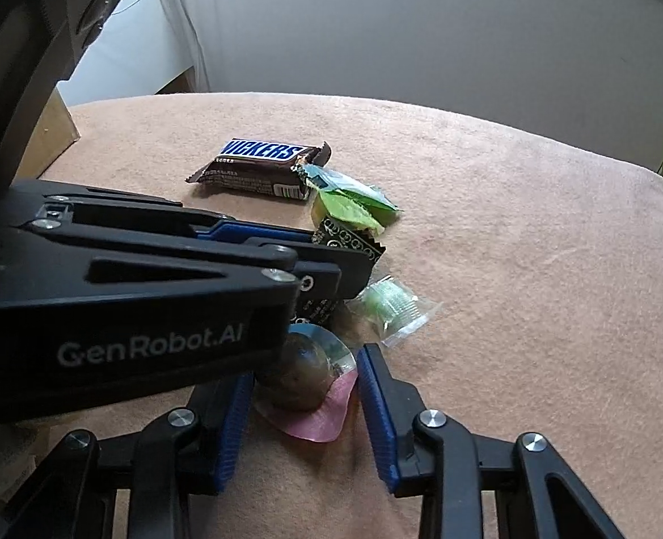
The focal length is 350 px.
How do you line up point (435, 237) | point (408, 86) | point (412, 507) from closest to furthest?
point (412, 507)
point (435, 237)
point (408, 86)

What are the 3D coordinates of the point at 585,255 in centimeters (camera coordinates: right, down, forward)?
(13.4, -0.7, 14.8)

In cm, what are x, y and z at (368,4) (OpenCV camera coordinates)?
(7.7, -46.7, 48.8)

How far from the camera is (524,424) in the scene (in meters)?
0.107

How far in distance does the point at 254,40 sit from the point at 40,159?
54.6cm

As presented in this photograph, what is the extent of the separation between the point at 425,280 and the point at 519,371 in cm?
5.7

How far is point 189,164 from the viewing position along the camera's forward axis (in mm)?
208

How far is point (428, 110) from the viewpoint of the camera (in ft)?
0.754

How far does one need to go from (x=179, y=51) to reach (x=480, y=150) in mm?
739

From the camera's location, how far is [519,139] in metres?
0.207

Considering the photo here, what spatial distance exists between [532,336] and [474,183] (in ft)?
0.305

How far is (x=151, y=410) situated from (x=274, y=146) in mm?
144

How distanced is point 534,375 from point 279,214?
0.141 m

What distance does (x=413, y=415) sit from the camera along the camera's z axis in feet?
0.276

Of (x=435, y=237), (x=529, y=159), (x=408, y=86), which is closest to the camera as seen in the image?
(x=435, y=237)

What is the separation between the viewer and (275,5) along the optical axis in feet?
1.734

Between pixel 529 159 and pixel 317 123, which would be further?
pixel 317 123

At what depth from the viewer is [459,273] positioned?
0.486 ft

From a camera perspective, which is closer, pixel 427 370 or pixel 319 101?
pixel 427 370

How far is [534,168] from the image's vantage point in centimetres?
18.8

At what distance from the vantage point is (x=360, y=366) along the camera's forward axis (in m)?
0.111

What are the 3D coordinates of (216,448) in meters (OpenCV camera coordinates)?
(-0.026, 0.042, 0.071)

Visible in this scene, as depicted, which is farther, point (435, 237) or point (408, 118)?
point (408, 118)
